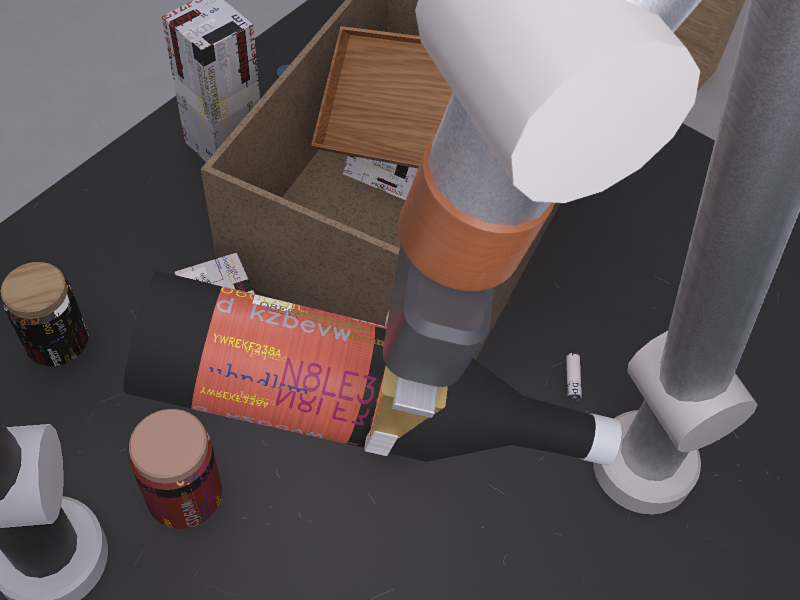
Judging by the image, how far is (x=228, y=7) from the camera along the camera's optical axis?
1.04 meters

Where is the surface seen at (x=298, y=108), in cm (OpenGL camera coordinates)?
(-11.3, 21.3, -108.1)

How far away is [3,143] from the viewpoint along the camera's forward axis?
2.16 m

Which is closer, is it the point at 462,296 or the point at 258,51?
the point at 462,296

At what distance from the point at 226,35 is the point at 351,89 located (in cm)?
14.5

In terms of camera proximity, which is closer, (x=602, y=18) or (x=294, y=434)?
(x=602, y=18)

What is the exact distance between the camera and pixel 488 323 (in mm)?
450

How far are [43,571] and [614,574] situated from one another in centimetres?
51.3

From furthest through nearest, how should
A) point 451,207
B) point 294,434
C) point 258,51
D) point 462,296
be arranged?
1. point 258,51
2. point 294,434
3. point 462,296
4. point 451,207

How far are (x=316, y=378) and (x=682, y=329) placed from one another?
303mm

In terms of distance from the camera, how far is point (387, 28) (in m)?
1.24

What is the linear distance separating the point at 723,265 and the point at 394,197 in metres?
0.58

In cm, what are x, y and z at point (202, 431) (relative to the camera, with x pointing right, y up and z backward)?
(-17.2, -11.4, -84.2)

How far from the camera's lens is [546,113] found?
32.4 centimetres

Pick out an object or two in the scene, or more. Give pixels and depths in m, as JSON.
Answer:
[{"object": "bottle", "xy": [326, 377], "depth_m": 0.558}, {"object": "box", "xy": [211, 70], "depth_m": 1.033}]

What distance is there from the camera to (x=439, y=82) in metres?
1.02

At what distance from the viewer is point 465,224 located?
410 mm

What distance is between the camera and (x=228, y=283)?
0.97 meters
